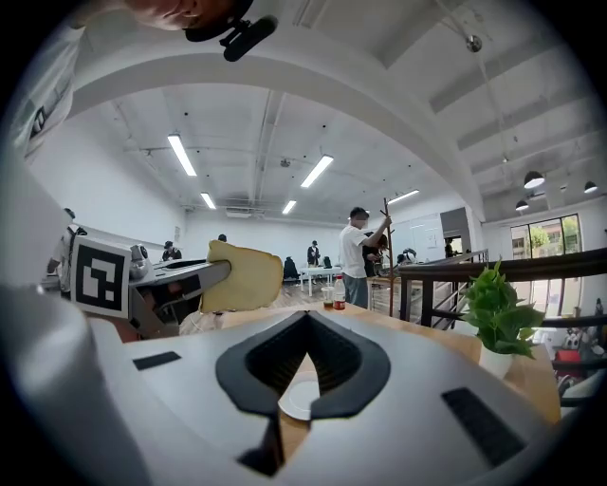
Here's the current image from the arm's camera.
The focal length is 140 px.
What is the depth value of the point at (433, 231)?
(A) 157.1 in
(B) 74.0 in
A
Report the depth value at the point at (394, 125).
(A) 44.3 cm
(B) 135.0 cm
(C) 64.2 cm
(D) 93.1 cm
D
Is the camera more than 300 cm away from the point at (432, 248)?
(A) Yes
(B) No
A
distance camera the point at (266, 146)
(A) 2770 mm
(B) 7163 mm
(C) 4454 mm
A
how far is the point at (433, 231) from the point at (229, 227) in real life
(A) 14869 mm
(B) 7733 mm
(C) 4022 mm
B
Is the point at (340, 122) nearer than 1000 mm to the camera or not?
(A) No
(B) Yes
A
